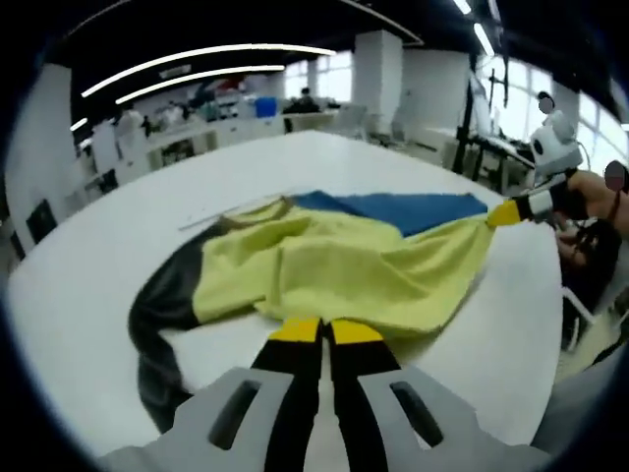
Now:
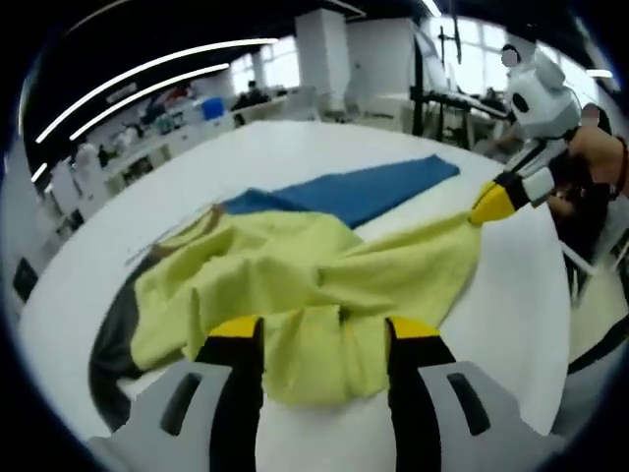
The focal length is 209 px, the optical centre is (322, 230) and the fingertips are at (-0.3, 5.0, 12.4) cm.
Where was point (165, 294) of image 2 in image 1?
[235, 260]
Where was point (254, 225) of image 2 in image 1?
[325, 219]
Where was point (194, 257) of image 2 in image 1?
[269, 233]
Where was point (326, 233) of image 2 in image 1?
[385, 236]
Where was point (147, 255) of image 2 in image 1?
[215, 224]
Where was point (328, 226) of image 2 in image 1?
[387, 231]
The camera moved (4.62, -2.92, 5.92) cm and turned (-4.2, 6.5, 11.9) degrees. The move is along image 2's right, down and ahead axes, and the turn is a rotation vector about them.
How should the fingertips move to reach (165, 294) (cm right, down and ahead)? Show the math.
In image 1: (235, 260)
Lens distortion: too large to triangulate
Depth ≈ 17.4 cm
Right of the camera ≈ -17.3 cm
Down from the camera ≈ 7.1 cm
Offset = (right, down, depth) − fingertips = (-17.3, 7.1, 17.4) − (-0.3, 5.0, 12.4) = (-17.0, 2.1, 5.0) cm
Is that point where the fingertips would close? no
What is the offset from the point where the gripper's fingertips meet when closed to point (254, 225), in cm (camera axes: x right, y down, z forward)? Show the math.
In image 1: (325, 219)
Lens distortion: too large to triangulate
Depth ≈ 23.6 cm
Right of the camera ≈ -8.0 cm
Down from the camera ≈ -0.5 cm
Offset = (right, down, depth) − fingertips = (-8.0, -0.5, 23.6) − (-0.3, 5.0, 12.4) = (-7.7, -5.5, 11.2) cm
Is that point where the fingertips would close? no
